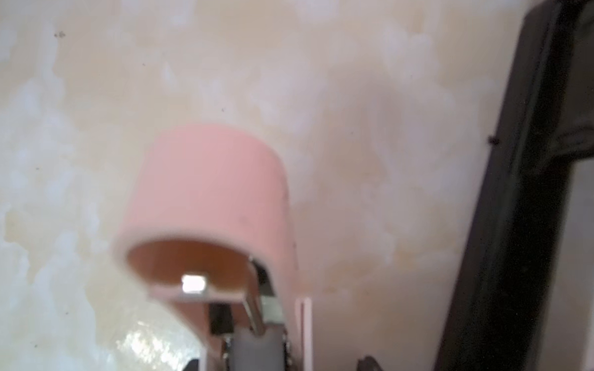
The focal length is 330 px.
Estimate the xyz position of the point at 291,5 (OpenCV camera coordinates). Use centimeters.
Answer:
(-0.2, -5.5, 11.0)

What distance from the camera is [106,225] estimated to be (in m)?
0.11

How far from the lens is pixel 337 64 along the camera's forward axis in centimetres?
10.8

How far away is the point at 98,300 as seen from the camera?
106 millimetres

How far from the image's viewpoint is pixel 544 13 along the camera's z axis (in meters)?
0.10

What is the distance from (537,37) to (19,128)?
168 millimetres

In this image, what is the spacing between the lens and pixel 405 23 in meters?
0.11

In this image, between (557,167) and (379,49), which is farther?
(379,49)

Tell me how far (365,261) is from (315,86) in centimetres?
5.4

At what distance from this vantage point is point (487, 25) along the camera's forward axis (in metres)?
0.11

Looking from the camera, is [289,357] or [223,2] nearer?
[289,357]

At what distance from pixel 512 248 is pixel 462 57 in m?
0.05

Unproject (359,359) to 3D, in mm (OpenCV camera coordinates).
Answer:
(18, 47, 97)

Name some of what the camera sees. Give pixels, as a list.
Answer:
- pink stapler (212, 208)

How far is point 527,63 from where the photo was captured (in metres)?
0.10

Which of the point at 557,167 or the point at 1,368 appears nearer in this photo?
the point at 557,167

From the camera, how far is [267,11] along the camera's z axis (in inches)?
4.36

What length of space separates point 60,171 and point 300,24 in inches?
3.71
